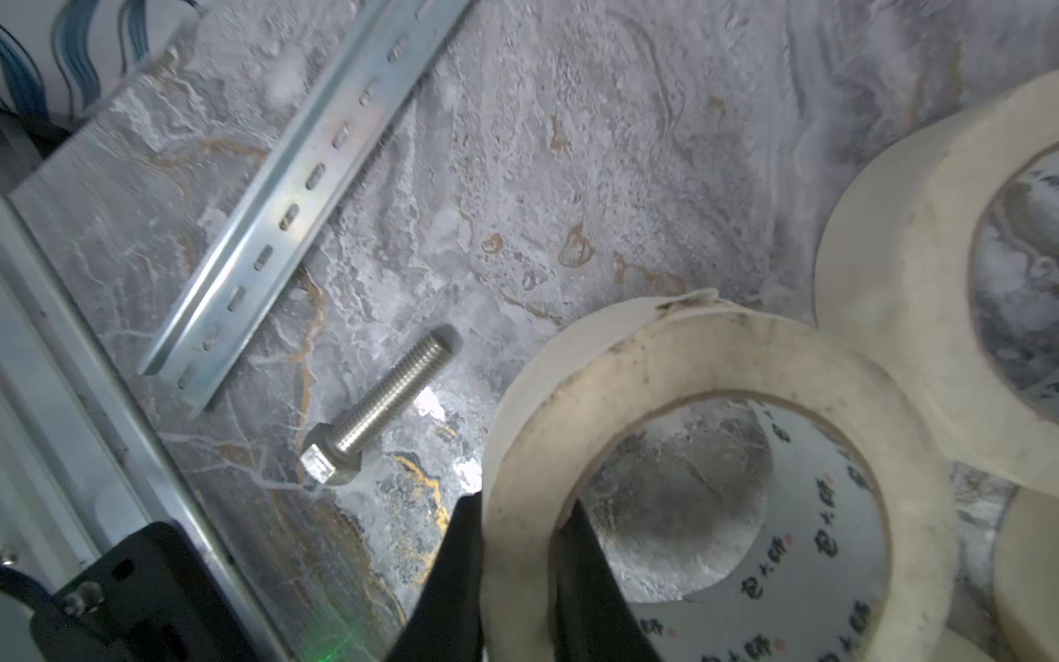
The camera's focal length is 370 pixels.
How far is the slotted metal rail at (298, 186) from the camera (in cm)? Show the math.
Physical span ≈ 3.4 cm
Edge pixels: (264, 163), (333, 209)
Apparent span = √((333 - 264)² + (209 - 163)²) = 83 px
Distance from the camera = focal length × physical span / apparent span = 370 × 3.4 / 83 = 15.2 cm
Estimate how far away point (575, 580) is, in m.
0.068
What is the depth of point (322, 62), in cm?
15.5
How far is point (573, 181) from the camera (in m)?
0.148
